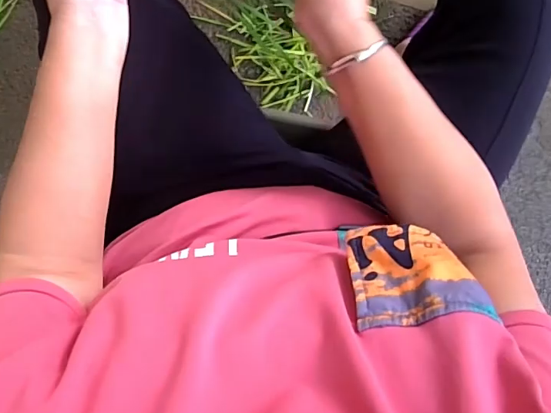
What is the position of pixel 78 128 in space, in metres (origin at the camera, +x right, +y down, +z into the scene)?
(-0.133, -0.052, 0.300)

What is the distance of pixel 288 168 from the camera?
406 millimetres

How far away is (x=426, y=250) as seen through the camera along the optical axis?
0.257 m

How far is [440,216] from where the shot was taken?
12.75 inches

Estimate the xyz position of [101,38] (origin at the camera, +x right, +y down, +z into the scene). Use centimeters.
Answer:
(-11.9, -11.8, 30.2)

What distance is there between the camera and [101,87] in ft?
1.019

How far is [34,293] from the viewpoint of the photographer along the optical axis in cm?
25.8

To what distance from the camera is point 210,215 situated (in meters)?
0.356

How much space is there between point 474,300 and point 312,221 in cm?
14.2

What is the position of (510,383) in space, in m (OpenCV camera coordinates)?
(0.120, 0.088, 0.202)

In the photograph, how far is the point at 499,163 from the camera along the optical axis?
0.442 metres

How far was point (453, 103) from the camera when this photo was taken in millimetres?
416

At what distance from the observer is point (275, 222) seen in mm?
346
